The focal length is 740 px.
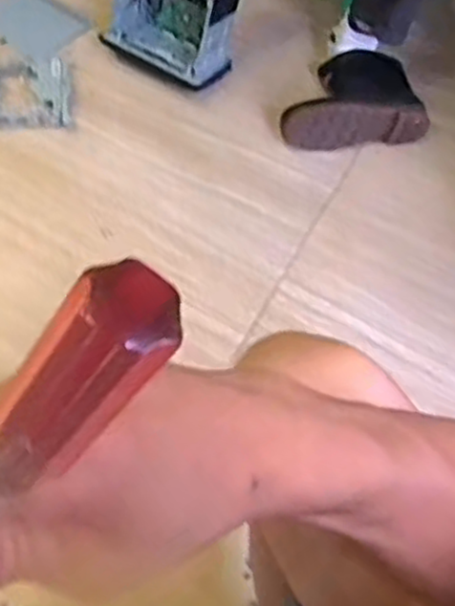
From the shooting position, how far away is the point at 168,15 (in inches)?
45.85

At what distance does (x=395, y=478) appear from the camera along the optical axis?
30.3cm

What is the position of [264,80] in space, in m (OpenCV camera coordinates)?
(0.062, -0.365, 1.183)

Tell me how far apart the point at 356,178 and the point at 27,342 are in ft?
1.724

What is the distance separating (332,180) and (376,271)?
0.502ft

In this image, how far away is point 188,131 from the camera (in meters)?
1.134

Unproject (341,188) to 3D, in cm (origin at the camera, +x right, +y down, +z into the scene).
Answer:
(16.6, -16.9, 108.3)

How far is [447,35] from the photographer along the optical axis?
1.211 m

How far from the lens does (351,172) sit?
1099 mm

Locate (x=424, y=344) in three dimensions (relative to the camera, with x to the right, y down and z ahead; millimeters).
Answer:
(252, 47, 996)

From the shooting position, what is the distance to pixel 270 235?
41.41 inches

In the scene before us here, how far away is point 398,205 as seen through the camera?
1.092 m

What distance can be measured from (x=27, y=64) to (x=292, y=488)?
1.029 metres

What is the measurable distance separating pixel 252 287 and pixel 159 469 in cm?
78.2

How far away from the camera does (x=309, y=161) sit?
1.104 metres

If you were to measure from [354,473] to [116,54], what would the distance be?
1022 mm

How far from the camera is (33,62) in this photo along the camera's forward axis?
1.139 meters

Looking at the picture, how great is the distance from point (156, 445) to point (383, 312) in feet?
2.680
